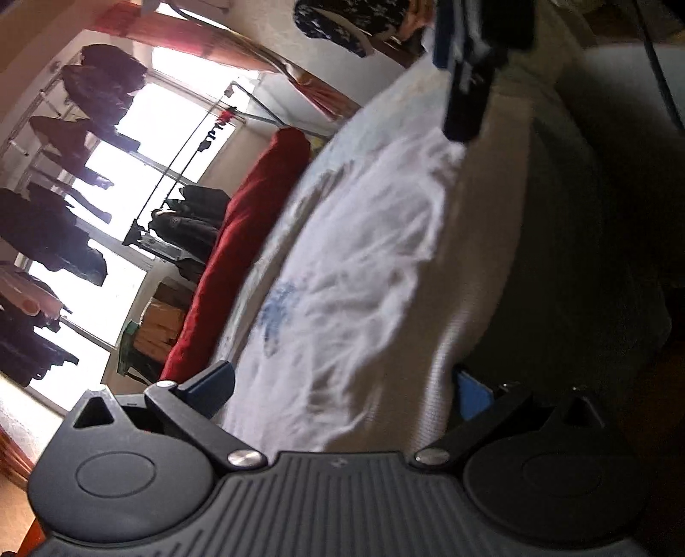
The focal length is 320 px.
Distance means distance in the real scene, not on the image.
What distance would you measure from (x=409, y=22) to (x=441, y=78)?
86.3 centimetres

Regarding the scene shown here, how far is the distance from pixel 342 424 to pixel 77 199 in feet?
8.183

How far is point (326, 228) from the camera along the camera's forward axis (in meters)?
0.354

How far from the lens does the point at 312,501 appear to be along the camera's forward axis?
48mm

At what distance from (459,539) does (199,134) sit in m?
2.990

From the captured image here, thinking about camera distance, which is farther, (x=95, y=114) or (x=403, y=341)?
(x=95, y=114)

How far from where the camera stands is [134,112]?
2.166 m

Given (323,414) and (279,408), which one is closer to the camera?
(323,414)

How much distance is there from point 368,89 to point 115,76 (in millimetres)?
1608

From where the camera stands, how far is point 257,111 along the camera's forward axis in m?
2.308

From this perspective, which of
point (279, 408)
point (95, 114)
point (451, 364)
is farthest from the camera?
point (95, 114)

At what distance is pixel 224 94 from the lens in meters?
1.947

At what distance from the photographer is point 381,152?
1.098 ft

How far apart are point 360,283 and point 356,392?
0.272 feet

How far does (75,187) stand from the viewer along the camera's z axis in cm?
168.3

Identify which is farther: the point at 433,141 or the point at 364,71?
the point at 364,71

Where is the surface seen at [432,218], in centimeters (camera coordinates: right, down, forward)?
(5.7, -4.4, 19.0)

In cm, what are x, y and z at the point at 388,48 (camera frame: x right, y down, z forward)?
(18.6, -93.4, 97.1)

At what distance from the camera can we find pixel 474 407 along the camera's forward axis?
10.4 cm

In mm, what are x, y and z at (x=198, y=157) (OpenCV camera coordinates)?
(-1238, -1135, 2398)

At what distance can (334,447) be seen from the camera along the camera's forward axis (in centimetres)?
15.3

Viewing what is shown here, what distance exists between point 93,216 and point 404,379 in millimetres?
2744

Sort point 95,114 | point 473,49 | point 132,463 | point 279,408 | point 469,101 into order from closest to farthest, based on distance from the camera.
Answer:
point 132,463, point 473,49, point 469,101, point 279,408, point 95,114
